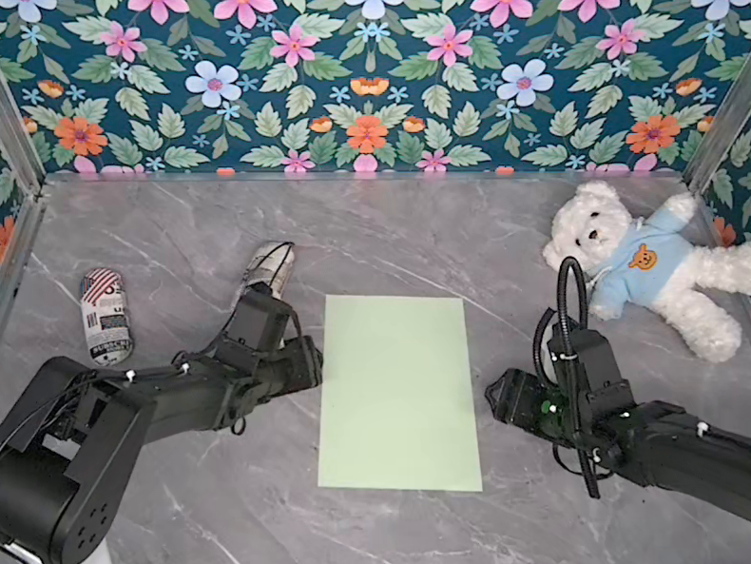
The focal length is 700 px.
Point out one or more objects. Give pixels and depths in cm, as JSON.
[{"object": "striped drink can", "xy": [109, 334], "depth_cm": 99.0}, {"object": "white teddy bear blue hoodie", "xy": [625, 257], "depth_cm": 102.9}]
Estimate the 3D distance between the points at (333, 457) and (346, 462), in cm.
1.9
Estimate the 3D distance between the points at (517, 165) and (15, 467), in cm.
97.9
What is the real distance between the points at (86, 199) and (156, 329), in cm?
31.9
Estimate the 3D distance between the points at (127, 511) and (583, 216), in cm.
76.1
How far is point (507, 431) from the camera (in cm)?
93.2
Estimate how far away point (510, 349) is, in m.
1.011
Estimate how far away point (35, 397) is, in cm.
51.7
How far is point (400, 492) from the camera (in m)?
0.879
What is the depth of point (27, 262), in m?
1.129
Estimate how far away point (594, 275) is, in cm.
104.9
